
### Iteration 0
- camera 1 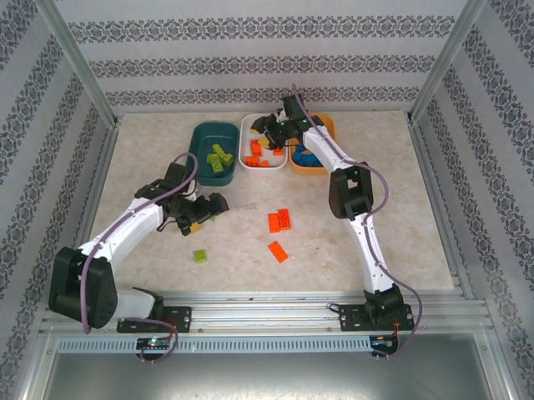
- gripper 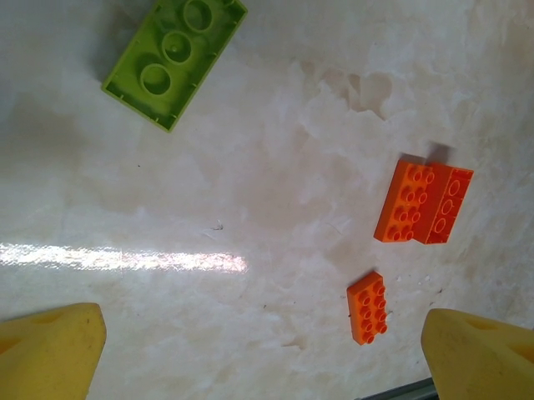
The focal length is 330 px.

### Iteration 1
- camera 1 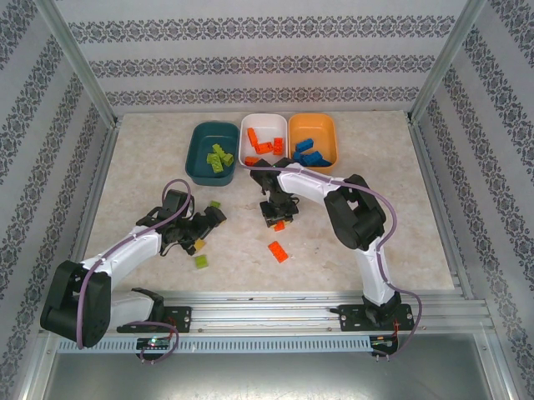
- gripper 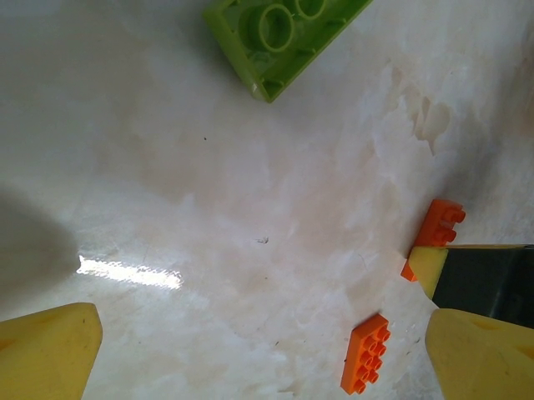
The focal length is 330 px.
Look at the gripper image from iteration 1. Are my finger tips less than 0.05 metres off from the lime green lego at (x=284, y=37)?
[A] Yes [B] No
[B] No
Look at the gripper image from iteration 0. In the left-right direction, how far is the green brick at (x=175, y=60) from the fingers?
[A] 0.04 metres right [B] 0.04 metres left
[B] 0.04 metres left
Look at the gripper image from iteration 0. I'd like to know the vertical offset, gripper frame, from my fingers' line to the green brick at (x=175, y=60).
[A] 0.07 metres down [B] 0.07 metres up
[B] 0.07 metres up
